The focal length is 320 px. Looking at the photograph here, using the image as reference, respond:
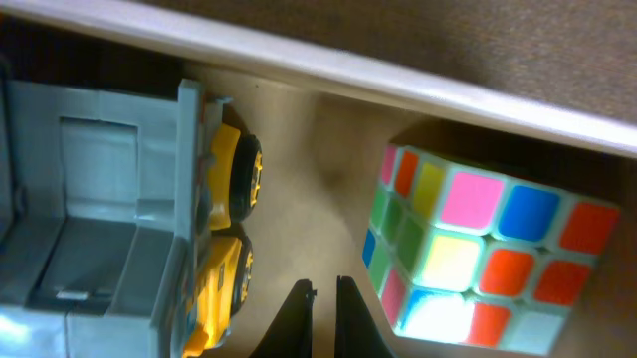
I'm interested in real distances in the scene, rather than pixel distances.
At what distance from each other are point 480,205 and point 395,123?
0.061m

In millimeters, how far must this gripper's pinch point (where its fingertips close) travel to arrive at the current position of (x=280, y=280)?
68

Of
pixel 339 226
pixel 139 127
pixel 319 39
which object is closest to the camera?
pixel 139 127

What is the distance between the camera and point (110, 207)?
86mm

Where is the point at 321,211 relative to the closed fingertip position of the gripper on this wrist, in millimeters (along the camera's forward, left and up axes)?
(55, -3, 19)

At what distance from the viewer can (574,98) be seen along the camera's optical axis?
145 mm

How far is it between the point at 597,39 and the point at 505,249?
11.3 centimetres

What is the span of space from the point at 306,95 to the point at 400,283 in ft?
0.271

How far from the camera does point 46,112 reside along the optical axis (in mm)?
80

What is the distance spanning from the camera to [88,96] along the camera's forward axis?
0.257 feet

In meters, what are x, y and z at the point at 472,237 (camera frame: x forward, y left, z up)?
(0.094, -0.046, -0.017)

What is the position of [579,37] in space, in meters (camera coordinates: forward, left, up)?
(0.139, -0.114, 0.061)

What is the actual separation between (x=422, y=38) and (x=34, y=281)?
152mm

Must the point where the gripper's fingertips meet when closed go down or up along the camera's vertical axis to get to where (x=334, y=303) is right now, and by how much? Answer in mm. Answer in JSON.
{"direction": "down", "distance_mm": 29}

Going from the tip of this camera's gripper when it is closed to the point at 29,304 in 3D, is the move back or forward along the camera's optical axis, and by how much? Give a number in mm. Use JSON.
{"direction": "back", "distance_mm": 20}

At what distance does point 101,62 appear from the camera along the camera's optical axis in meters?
0.130

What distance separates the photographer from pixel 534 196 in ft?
0.303

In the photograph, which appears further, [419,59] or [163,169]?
[419,59]

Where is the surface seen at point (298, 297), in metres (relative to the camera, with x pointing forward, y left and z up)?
(0.079, 0.004, -0.029)

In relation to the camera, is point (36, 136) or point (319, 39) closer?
point (36, 136)

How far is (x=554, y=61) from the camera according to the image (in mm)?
140

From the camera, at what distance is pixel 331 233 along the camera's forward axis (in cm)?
15.3

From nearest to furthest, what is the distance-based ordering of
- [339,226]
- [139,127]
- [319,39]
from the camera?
[139,127] → [319,39] → [339,226]

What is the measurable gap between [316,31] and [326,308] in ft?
0.430

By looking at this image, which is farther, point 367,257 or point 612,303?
point 367,257

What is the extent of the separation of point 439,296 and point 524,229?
0.032m

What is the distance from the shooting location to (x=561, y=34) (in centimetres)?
13.8
